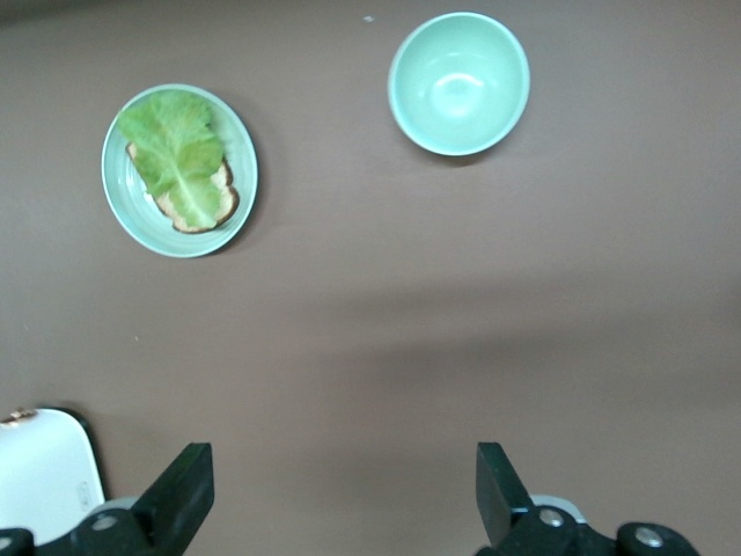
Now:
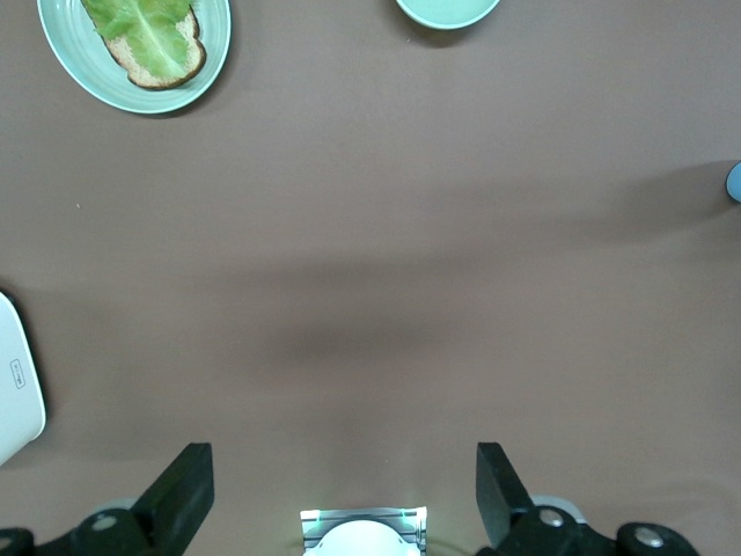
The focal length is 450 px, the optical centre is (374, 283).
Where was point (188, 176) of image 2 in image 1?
[228, 308]
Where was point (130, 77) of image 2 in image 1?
[174, 225]
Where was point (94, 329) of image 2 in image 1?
[151, 451]
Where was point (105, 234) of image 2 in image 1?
[159, 363]
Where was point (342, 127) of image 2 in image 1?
[369, 252]
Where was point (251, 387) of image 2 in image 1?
[296, 511]
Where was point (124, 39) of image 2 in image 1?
[168, 195]
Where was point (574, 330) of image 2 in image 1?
[656, 457]
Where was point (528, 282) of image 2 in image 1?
[590, 402]
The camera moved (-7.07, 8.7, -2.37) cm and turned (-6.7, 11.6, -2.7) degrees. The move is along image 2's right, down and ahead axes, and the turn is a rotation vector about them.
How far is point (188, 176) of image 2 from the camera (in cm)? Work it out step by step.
In image 1: (228, 308)
Lens distortion: small
With the camera's turn undone = (228, 308) rotated by (6.7, -11.6, 2.7) degrees = (118, 245)
Disparity in x = 118 - 188 = -70 px
Pixels from centre = 118 - 374 = -256 px
Depth = (focal length × move right - pixels from centre × move ahead) / disparity = (450 × (-7.07) - (-256) × (-2.37)) / (-70) = (-3181.5 - 606.72) / (-70) = -3788.22 / (-70) = 54.1 cm
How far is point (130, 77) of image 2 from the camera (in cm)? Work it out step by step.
In image 1: (174, 225)
Lens distortion: small
With the camera's turn undone = (174, 225) rotated by (6.7, -11.6, 2.7) degrees = (50, 146)
Disparity in x = 50 - 130 = -80 px
Pixels from centre = 50 - 374 = -324 px
Depth = (focal length × move right - pixels from centre × move ahead) / disparity = (450 × (-7.07) - (-324) × (-2.37)) / (-80) = (-3181.5 - 767.88) / (-80) = -3949.38 / (-80) = 49.4 cm
